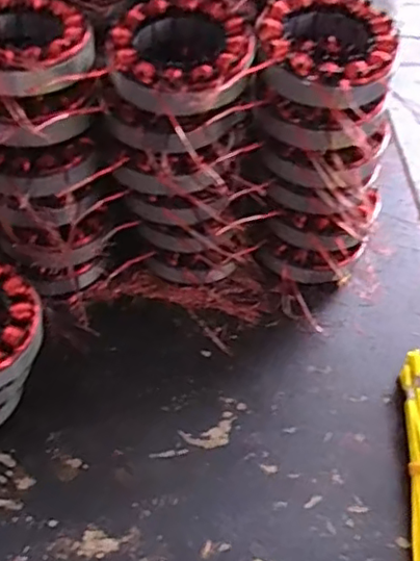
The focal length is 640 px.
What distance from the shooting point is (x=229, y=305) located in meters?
0.498

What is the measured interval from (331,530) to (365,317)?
169mm

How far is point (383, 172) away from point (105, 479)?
38.1cm

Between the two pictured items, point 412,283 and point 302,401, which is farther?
point 412,283

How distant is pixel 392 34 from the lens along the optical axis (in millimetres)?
398

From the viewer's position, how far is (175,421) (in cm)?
43.6

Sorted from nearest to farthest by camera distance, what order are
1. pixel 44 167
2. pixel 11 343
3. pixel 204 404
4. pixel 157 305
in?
pixel 11 343, pixel 44 167, pixel 204 404, pixel 157 305

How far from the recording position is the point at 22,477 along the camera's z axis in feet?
1.322

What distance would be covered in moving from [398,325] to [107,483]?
0.819ft

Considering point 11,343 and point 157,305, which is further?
point 157,305

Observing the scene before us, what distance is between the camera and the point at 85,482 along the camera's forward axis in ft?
1.330

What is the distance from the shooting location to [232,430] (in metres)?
0.437

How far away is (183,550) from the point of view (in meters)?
0.384

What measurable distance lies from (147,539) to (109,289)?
19.2cm

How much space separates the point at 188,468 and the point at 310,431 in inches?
3.48

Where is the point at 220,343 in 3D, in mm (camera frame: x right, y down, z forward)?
(8, 48, 478)

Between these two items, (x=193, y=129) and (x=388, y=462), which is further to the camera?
(x=388, y=462)

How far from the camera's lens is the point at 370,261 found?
0.538 meters

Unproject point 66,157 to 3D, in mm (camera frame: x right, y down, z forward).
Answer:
(-93, -79, 410)

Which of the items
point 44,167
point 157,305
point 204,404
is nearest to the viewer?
point 44,167

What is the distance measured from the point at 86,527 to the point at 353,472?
176mm

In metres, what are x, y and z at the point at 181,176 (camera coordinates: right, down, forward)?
(-0.019, -0.067, 0.414)

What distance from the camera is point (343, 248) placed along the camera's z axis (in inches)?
18.62
